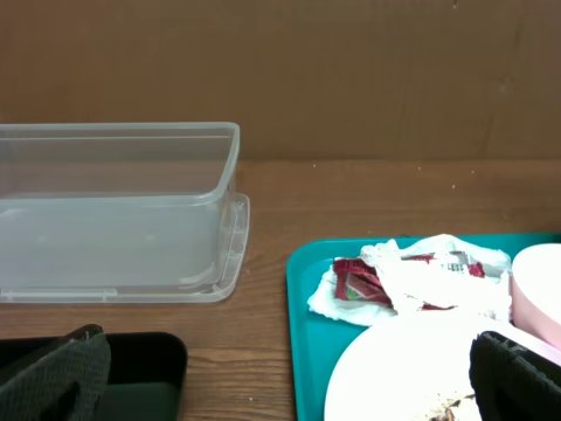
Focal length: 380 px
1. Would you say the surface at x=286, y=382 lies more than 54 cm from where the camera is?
No
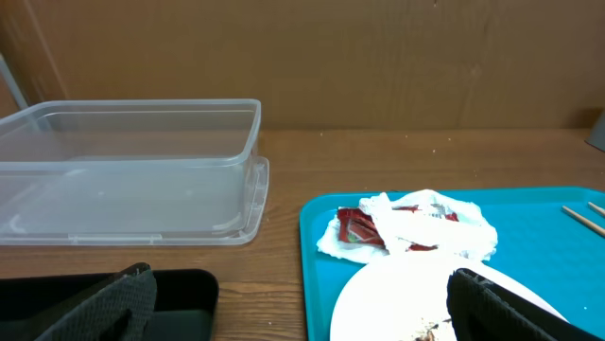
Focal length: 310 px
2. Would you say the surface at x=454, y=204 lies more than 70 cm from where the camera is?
No
